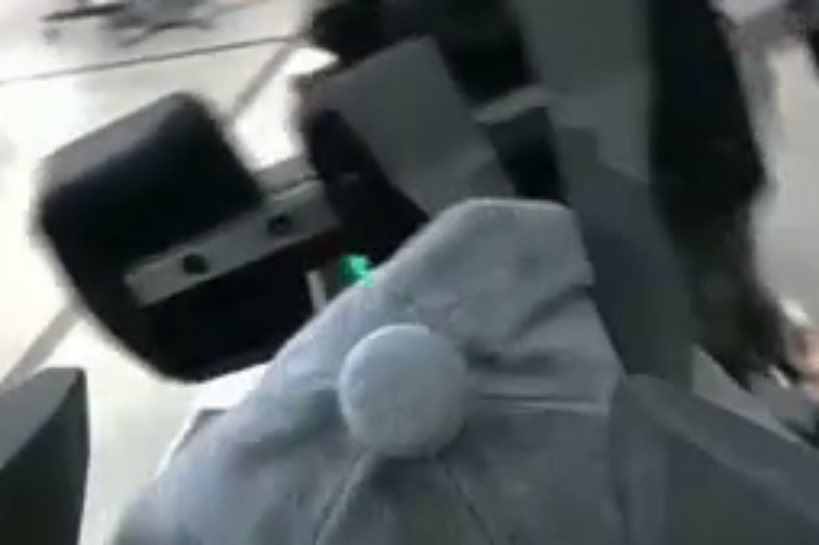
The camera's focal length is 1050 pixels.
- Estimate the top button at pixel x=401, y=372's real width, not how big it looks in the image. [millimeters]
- 16 millimetres
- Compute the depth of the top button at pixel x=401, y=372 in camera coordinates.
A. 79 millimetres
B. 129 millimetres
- B. 129 millimetres
